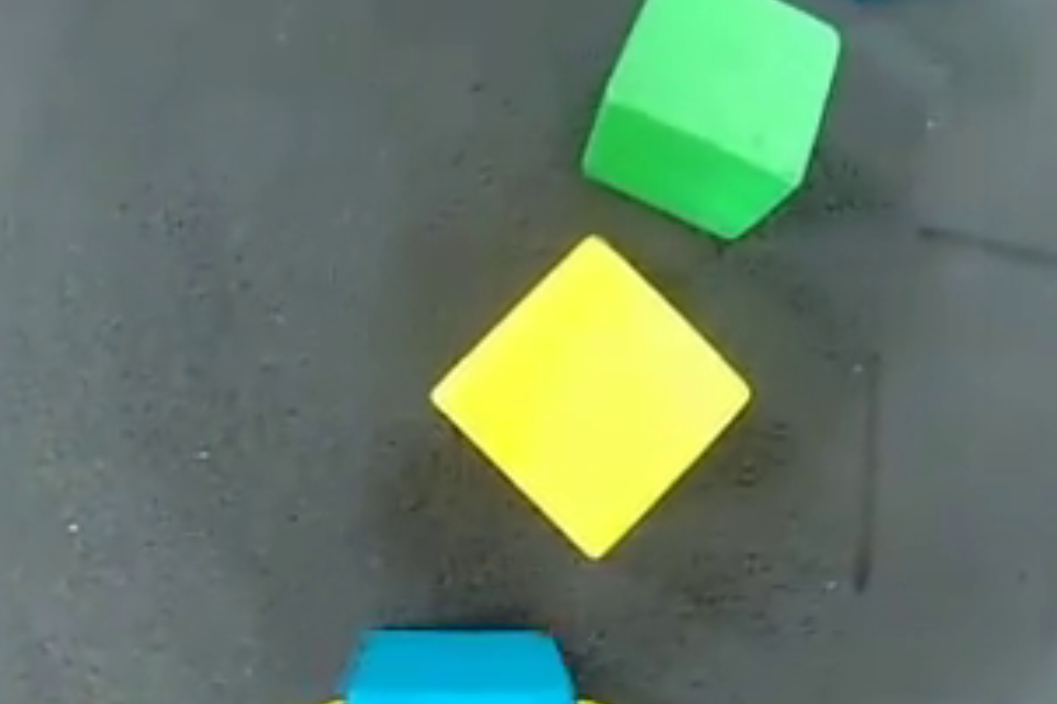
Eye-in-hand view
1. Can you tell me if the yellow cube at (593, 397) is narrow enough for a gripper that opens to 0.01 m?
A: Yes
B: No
B
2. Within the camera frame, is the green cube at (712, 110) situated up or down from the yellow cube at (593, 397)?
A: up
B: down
A
